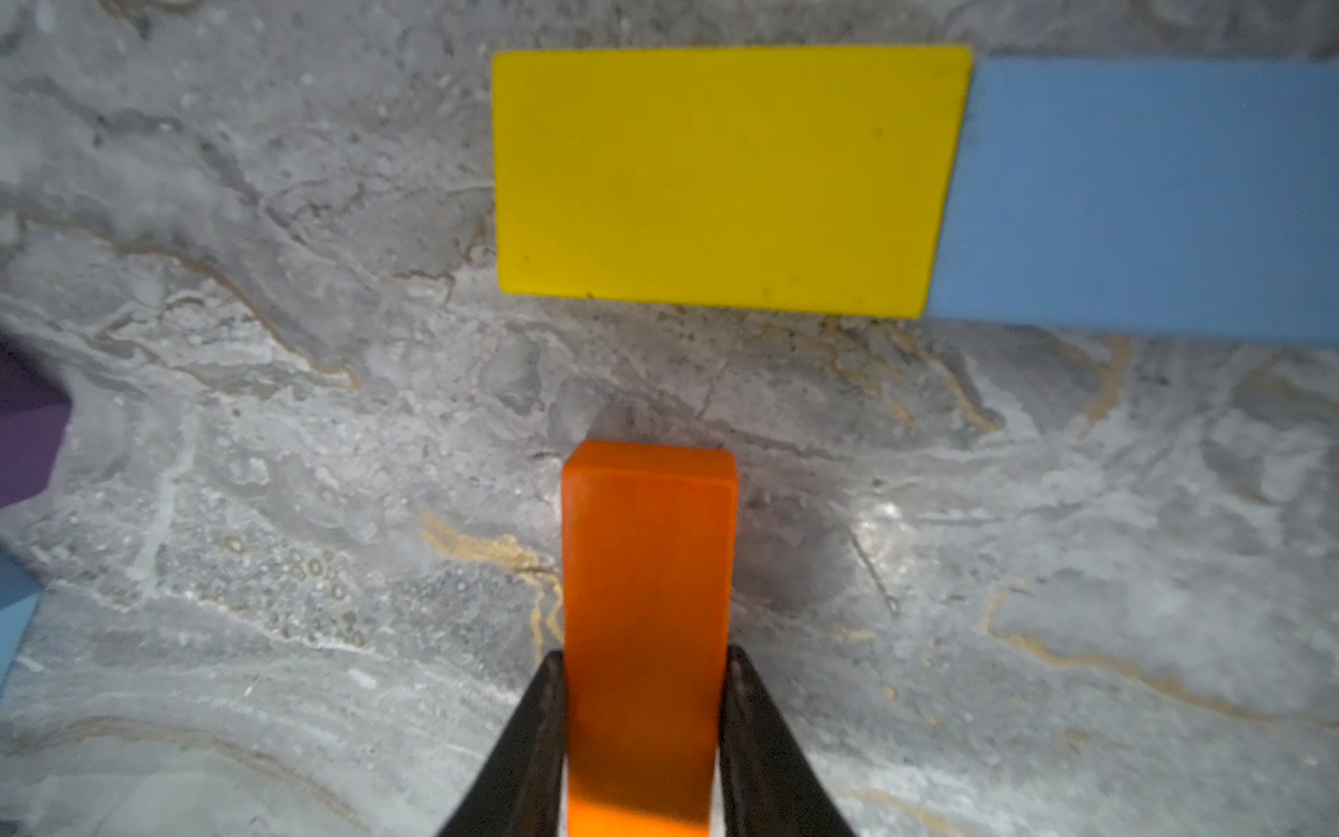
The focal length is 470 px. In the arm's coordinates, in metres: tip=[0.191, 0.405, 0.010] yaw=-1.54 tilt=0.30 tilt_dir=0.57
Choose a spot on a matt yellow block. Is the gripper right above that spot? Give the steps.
Matt yellow block: at (724, 175)
Where the gripper would land: (651, 677)
Gap right in the picture ≈ 0.011 m
Gap up in the picture ≈ 0.085 m
Picture right, in the arm's axes = (cos(yaw), sin(yaw)) = (cos(-1.54), sin(-1.54)) = (0.031, -1.000)
Picture up, in the arm's axes = (-sin(yaw), cos(yaw)) = (1.000, 0.031)
Move = gap right × picture right + gap up × picture up = 0.011 × (0.031, -1.000) + 0.085 × (1.000, 0.031) = (0.085, -0.008) m
Target = tip + move = (0.191, 0.405) + (0.085, -0.008) = (0.276, 0.397) m
Length of the move = √(0.085² + (-0.008)²) = 0.085 m
Lined up (within 0.02 m)? 0.085 ≥ 0.02, so no
